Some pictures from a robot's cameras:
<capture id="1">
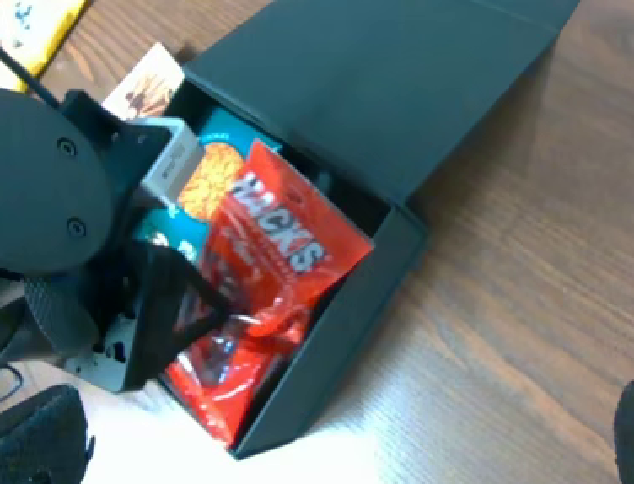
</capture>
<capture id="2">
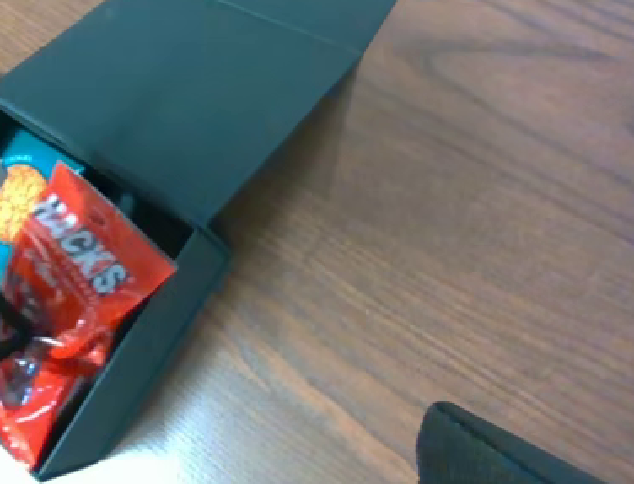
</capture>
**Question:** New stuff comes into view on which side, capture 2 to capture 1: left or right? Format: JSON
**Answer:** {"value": "left"}

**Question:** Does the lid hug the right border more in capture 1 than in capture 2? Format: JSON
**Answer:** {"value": "yes"}

